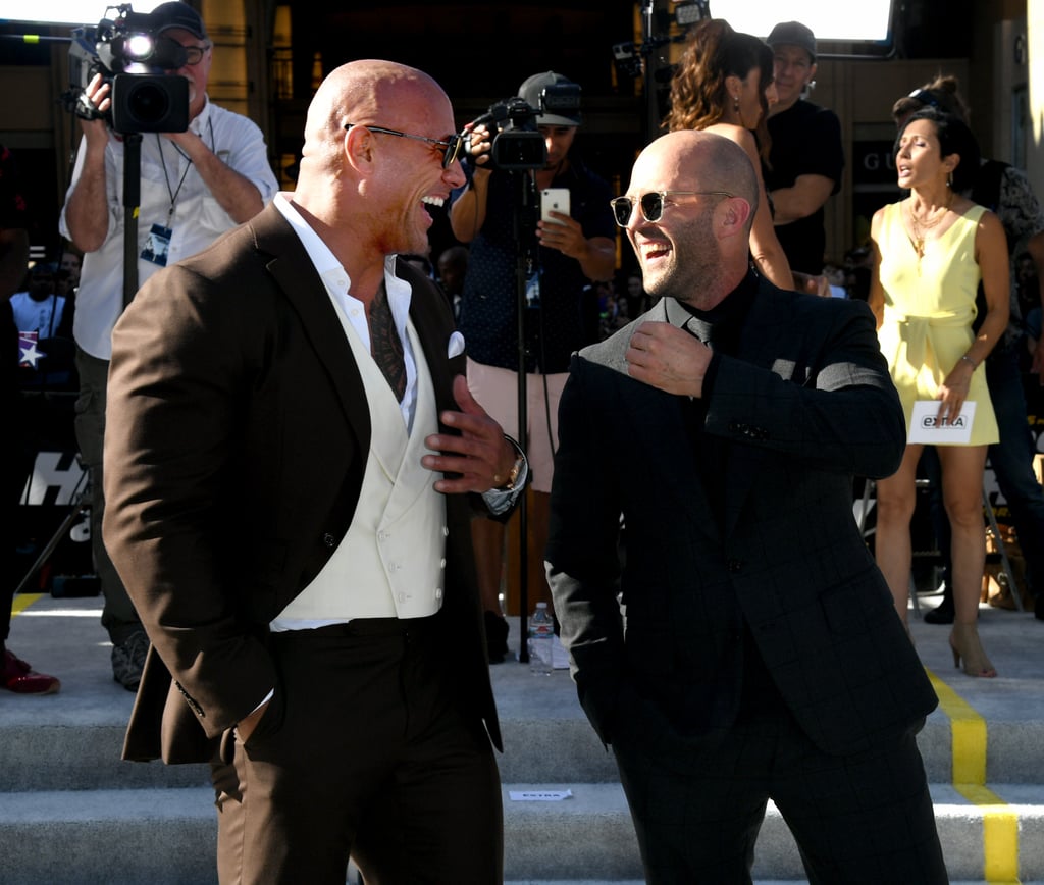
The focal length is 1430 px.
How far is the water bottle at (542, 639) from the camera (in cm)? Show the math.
Edge pixels: (542, 601), (539, 667)
Physical size ≈ 23.8 cm
Size in the image = √((542 - 539)² + (667 - 601)²) = 66 px
Distance = focal length · physical size / size in the image = 1430 · 23.8 / 66 = 515.7 cm
